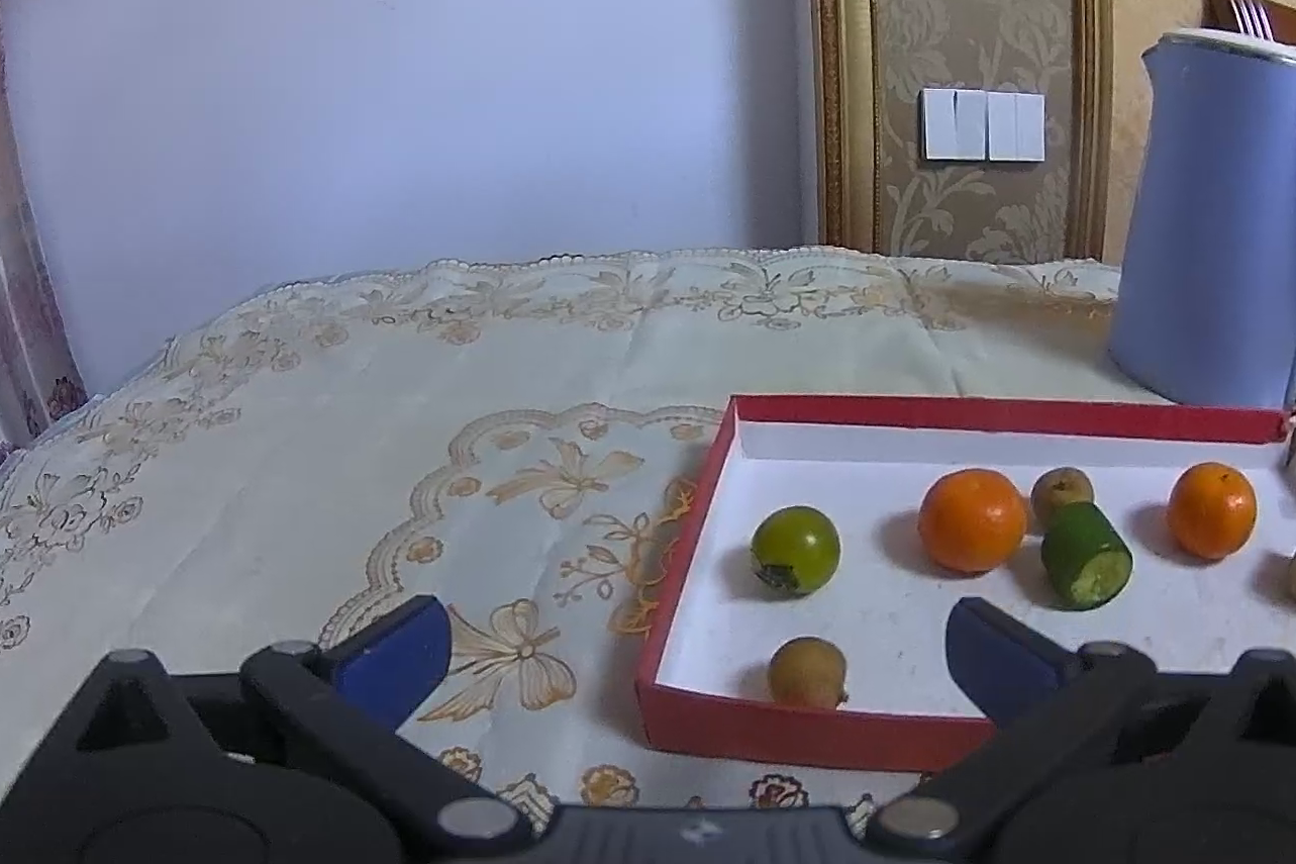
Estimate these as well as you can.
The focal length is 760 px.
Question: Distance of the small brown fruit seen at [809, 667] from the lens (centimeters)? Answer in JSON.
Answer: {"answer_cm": 23.0}

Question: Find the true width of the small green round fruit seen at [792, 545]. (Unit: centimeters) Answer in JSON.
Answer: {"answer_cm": 3.4}

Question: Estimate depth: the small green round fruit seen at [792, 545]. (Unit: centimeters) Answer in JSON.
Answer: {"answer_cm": 27.9}

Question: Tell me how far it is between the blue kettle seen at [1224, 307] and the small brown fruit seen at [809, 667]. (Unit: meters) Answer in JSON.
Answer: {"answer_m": 0.347}

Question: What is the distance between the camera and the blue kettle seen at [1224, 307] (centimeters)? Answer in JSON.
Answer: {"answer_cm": 37.0}

